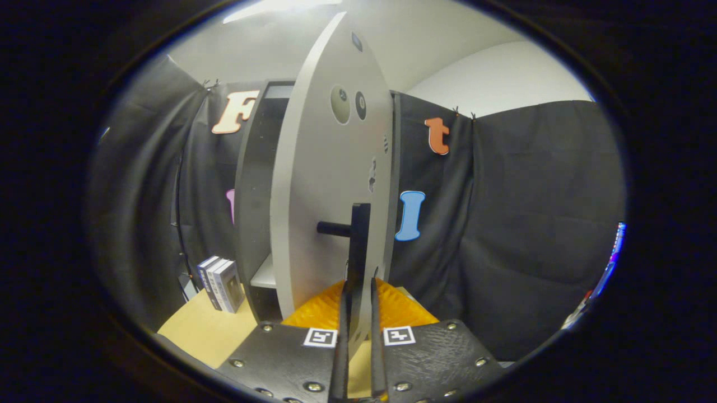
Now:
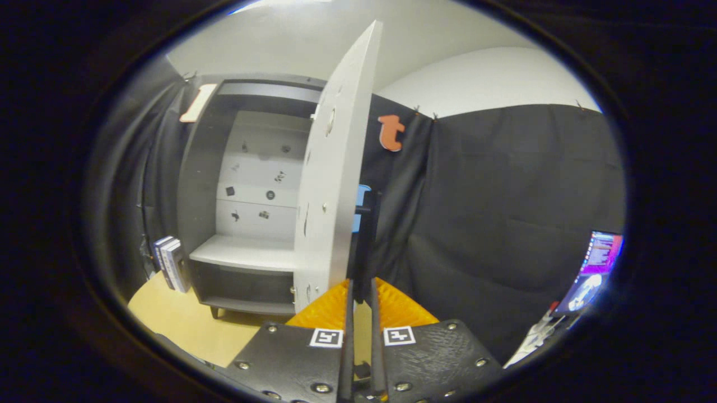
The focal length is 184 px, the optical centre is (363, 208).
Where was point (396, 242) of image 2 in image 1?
[448, 246]
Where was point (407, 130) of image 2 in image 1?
[451, 132]
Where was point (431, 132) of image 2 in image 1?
[473, 133]
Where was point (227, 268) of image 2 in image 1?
hidden
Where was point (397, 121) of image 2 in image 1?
[441, 124]
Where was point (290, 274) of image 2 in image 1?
hidden
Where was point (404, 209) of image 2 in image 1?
[455, 212]
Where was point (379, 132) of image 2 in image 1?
[427, 136]
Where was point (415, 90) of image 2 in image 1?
[448, 90]
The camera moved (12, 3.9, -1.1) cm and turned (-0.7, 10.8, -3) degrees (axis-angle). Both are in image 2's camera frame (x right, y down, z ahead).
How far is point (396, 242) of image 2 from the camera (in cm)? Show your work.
In image 1: (448, 246)
Lens distortion: too large to triangulate
Estimated depth ≈ 127.1 cm
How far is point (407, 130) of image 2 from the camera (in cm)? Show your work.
In image 1: (451, 132)
Lens distortion: too large to triangulate
Estimated depth ≈ 116.0 cm
